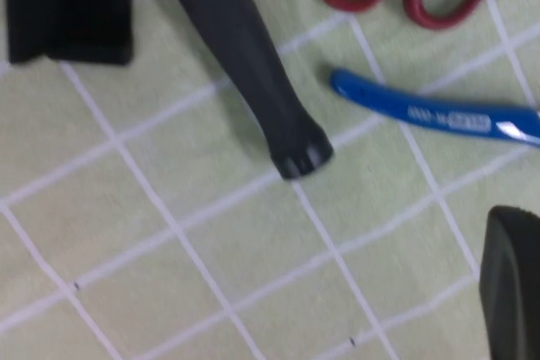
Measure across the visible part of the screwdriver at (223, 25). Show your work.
Real size ~ 2.1 cm
Endpoints: (202, 38), (256, 7)
Apparent size = sqrt((256 - 202)**2 + (38 - 7)**2) = 62 px
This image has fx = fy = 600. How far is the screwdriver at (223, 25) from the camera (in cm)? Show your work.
Depth = focal length * real size / apparent size = 600 * 2.1 / 62 = 20.3 cm
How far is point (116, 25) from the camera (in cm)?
19.7
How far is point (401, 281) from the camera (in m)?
0.25
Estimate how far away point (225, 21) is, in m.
0.19
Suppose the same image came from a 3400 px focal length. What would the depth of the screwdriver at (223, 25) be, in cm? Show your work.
Depth = focal length * real size / apparent size = 3400 * 2.1 / 62 = 115.2 cm
